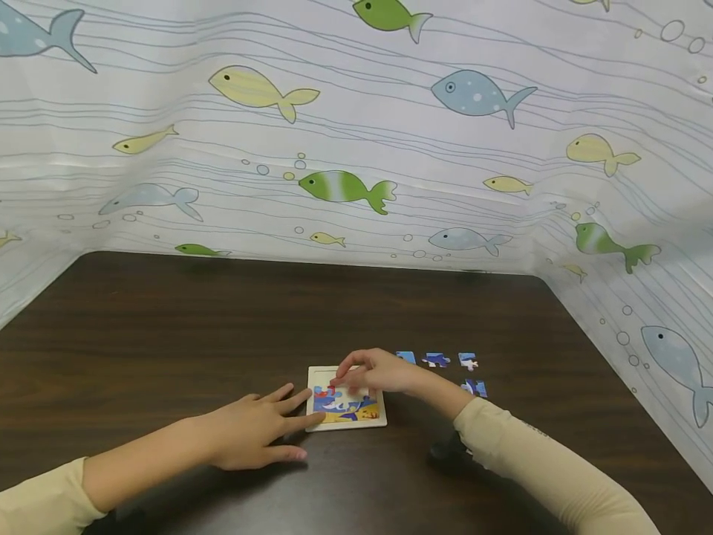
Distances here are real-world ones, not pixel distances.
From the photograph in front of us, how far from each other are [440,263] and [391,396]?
1.165ft

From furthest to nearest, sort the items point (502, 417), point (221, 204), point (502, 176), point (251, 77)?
point (221, 204), point (502, 176), point (251, 77), point (502, 417)

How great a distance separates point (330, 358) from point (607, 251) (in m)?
0.56

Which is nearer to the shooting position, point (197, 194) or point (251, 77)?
point (251, 77)

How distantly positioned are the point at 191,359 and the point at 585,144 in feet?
2.54

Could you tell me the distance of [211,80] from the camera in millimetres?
491

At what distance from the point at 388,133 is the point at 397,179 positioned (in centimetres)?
9.0

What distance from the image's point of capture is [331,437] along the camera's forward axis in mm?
463

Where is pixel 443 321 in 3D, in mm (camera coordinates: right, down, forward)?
(174, 120, 675)

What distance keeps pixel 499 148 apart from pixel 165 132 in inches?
20.42

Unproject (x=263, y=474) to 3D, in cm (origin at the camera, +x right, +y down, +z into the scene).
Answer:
(-11.2, 27.7, 43.0)

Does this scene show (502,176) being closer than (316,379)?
No

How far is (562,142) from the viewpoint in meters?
0.56

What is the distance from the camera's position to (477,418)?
38.0 centimetres

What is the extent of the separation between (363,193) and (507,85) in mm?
294

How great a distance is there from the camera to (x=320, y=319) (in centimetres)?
66.1

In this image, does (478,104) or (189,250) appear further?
(189,250)

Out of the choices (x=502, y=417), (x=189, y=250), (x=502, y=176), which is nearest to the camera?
(x=502, y=417)

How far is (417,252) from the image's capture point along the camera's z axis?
71.7 cm

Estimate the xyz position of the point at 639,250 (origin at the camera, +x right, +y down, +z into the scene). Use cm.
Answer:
(50.7, -3.4, 57.2)

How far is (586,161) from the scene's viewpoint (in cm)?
59.0

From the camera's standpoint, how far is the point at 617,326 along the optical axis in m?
0.60

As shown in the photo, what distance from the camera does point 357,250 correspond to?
2.345 ft
